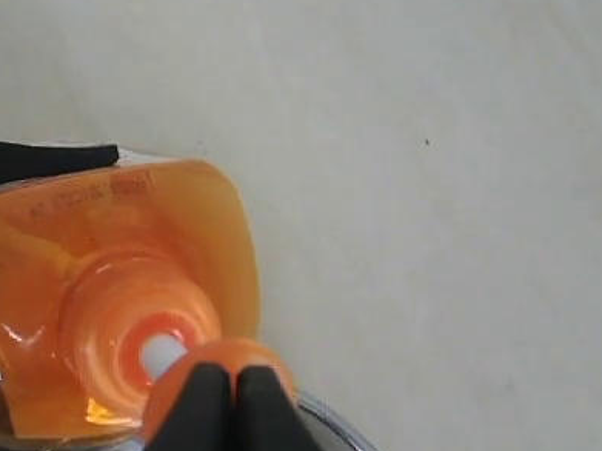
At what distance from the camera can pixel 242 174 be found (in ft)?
1.398

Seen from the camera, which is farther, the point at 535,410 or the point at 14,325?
the point at 535,410

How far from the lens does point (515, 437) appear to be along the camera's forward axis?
0.409 m

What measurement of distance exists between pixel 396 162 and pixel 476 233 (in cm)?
6.0

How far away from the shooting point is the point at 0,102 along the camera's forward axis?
0.410m

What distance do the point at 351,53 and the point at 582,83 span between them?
0.476 feet

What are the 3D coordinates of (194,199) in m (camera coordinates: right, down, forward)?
(-0.034, -0.008, 0.238)

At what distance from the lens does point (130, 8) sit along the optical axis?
44.6 centimetres

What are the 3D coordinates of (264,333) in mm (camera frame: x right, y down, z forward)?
(-20, 57, 401)

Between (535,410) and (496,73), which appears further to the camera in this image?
(496,73)

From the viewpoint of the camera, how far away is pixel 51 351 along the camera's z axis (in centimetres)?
21.5

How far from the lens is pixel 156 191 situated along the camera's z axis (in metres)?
0.233

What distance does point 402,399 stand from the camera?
403 mm

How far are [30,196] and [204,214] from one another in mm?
53

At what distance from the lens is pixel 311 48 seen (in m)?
0.461

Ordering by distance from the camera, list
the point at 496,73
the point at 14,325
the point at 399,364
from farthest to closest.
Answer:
the point at 496,73 → the point at 399,364 → the point at 14,325

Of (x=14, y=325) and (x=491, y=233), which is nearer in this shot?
(x=14, y=325)

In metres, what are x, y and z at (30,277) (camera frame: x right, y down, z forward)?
(-0.079, 0.015, 0.216)

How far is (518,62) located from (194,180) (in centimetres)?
30.8

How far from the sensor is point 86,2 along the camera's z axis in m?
0.441

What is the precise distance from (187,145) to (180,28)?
0.076 meters

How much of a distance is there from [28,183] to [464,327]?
0.267m

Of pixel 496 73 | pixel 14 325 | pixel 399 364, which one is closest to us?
pixel 14 325
